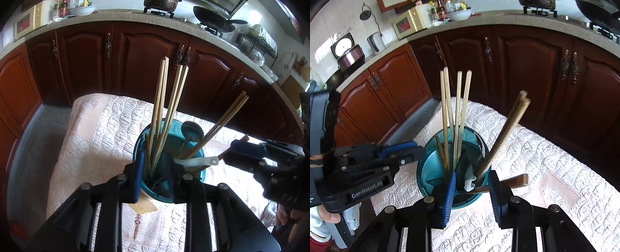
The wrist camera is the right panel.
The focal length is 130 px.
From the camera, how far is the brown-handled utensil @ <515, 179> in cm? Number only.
9.8
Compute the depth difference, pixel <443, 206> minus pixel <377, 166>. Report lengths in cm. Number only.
-3.2
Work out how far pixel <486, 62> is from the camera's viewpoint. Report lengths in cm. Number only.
70.3
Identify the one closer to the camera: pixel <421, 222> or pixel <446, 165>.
pixel <421, 222>
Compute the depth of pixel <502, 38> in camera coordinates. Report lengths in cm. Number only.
52.9
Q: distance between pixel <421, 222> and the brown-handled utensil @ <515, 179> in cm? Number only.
7.9
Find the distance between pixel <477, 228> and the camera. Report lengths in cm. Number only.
20.9
